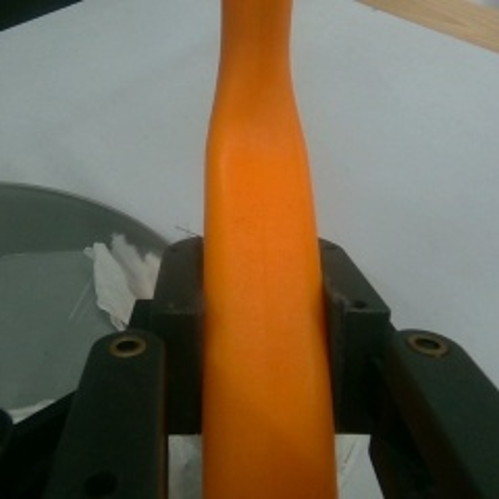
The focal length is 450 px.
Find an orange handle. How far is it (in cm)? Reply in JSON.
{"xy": [269, 448], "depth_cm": 7.2}
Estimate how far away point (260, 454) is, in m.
0.07
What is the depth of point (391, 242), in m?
0.20
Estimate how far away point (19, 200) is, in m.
0.23
